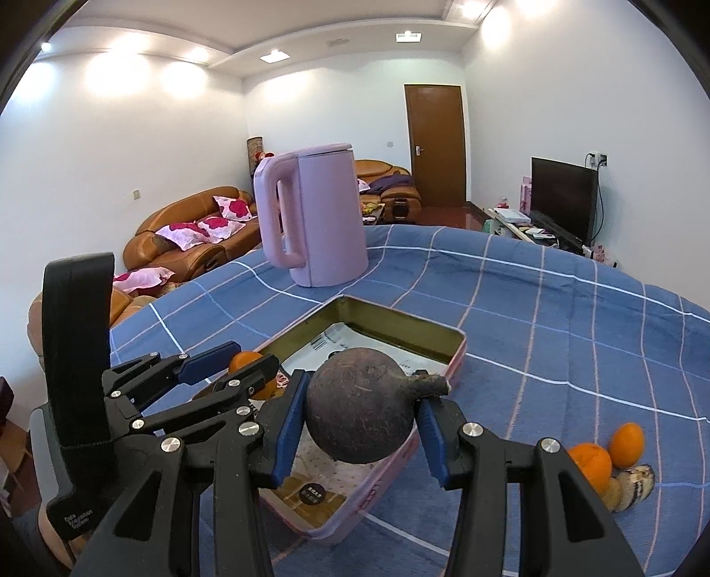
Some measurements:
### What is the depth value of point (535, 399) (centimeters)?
Around 19.9 centimeters

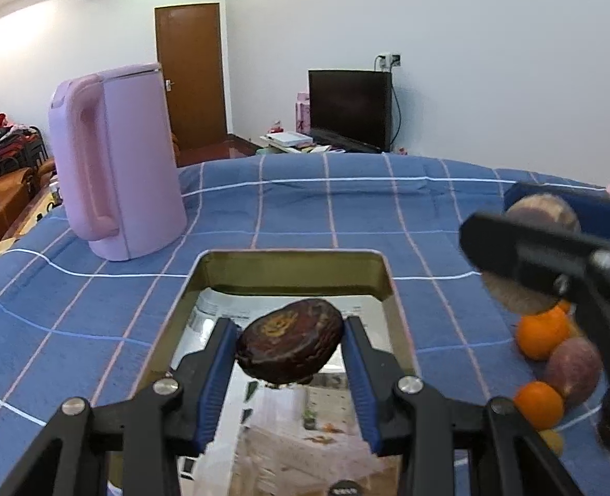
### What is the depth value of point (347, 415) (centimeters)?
Around 17.5 centimeters

